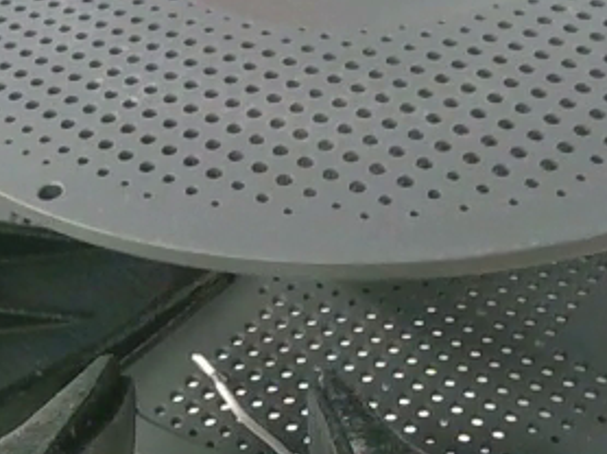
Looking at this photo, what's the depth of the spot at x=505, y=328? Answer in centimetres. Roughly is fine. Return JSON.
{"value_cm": 18}
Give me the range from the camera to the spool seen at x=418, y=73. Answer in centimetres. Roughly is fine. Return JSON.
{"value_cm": 14}
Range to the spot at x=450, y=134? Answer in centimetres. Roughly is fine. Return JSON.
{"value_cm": 13}
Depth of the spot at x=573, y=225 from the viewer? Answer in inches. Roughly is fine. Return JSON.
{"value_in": 5}
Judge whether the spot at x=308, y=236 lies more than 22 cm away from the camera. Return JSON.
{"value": false}
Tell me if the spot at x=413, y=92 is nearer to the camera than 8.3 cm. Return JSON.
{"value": false}
